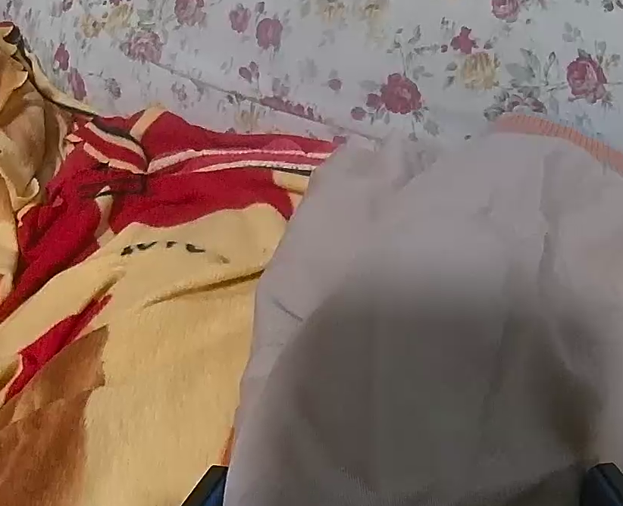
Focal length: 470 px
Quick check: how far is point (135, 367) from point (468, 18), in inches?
approximately 11.3in

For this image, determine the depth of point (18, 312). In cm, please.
approximately 24.2cm

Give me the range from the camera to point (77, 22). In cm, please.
approximately 35.6cm

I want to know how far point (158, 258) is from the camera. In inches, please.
approximately 9.3in

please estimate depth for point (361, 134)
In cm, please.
approximately 33.3cm

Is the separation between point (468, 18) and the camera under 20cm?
no

